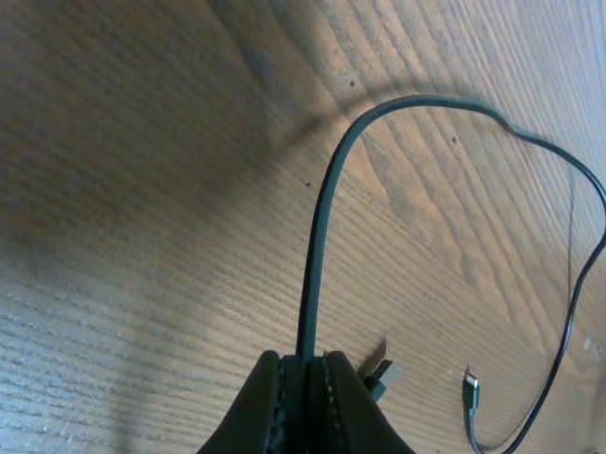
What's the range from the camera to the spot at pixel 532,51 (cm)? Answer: 24.0 centimeters
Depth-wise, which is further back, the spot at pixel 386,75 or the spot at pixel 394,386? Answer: the spot at pixel 394,386
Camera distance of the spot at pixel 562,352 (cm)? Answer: 39.6 centimeters
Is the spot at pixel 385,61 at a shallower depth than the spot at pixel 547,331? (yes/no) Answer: yes
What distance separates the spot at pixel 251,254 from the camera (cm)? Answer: 14.8 centimeters
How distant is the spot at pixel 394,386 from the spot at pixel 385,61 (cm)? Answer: 16.8 centimeters
